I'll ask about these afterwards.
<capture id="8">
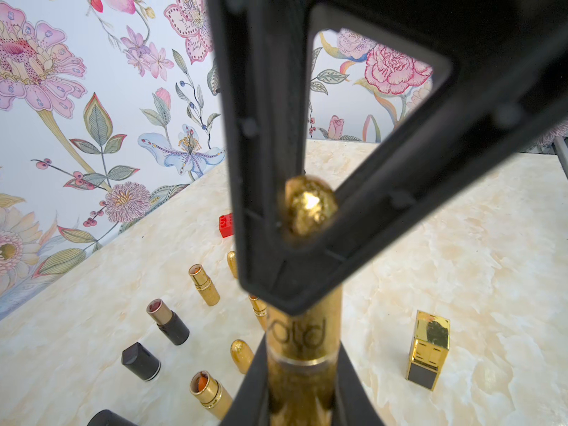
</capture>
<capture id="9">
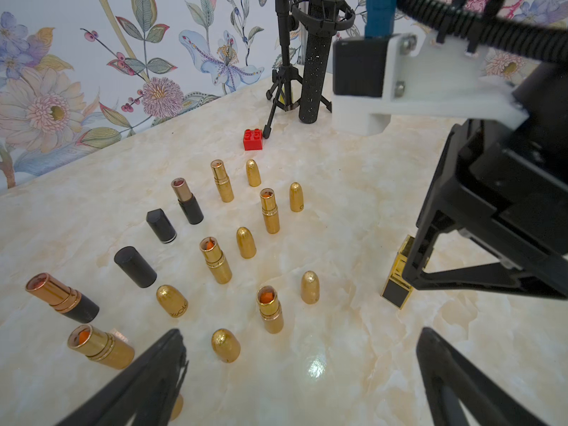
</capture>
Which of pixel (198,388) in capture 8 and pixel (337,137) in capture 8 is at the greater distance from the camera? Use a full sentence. Between pixel (337,137) in capture 8 and pixel (198,388) in capture 8, the one that lies farther from the camera is pixel (337,137) in capture 8.
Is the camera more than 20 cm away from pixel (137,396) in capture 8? Yes.
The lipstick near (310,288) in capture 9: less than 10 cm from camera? No.
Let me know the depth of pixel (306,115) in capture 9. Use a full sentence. As far as I can tell, pixel (306,115) in capture 9 is 47.6 cm from the camera.
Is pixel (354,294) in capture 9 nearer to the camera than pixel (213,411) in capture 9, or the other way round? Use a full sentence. Weighing pixel (213,411) in capture 9 against pixel (354,294) in capture 9 for camera distance, the nearer is pixel (213,411) in capture 9.
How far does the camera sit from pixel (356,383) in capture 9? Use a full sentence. Relative to the camera, pixel (356,383) in capture 9 sits at a depth of 20.1 cm.
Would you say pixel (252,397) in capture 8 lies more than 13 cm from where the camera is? No.
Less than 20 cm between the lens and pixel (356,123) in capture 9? Yes.
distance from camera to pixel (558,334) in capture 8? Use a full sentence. The camera sees pixel (558,334) in capture 8 at a depth of 21.1 cm.
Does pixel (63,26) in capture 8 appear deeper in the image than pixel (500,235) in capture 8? Yes.
